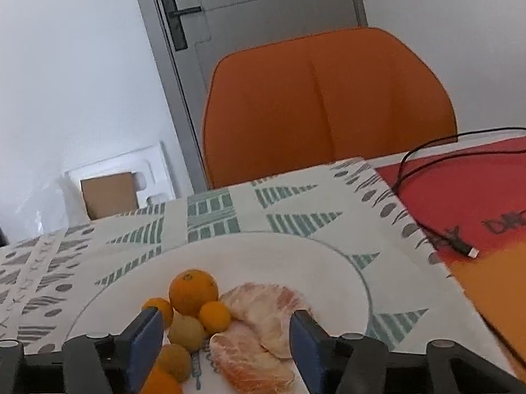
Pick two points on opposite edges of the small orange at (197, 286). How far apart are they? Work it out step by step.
Real span ≈ 3.7 cm
Edge pixels: (173, 307), (211, 276)
Span in the image = √((211 − 173)² + (307 − 276)²) = 49 px
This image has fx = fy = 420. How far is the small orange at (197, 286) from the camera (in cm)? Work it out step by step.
Distance = focal length × real span / span in the image = 420 × 3.7 / 49 = 31.7 cm
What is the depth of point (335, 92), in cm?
75.2
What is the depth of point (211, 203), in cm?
51.0
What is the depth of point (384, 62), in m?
0.712
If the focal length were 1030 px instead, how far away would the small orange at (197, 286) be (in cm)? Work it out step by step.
Distance = focal length × real span / span in the image = 1030 × 3.7 / 49 = 77.8 cm
